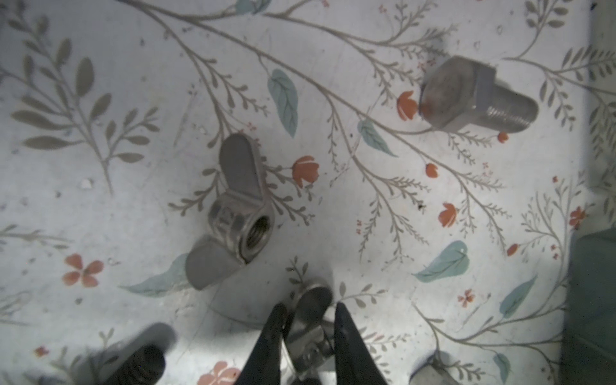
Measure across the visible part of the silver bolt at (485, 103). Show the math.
Actual size ~ 5.1 cm
Edge pixels: (425, 85), (535, 119)
Size in pixels = sqrt((535 - 425)**2 + (119 - 85)**2) = 115 px
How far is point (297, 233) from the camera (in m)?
0.094
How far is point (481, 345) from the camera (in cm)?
13.0
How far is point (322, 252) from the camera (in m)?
0.098
